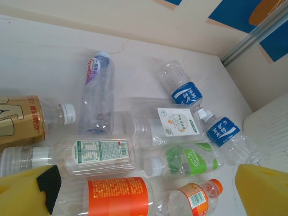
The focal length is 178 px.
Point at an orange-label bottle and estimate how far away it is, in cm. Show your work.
Pixel: (117, 196)
Endpoints: (88, 196), (148, 196)
Span in the image = 148 - 88 = 60 px
Actual span: about 7.5 cm
Distance = focal length * actual span / span in the image = 178 * 7.5 / 60 = 22.2 cm
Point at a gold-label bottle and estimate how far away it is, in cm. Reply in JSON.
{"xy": [20, 119], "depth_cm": 20.6}
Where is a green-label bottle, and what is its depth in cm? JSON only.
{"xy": [189, 160], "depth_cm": 30.7}
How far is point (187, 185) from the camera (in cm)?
29.8
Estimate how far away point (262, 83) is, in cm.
67.3
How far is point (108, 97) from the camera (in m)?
0.301
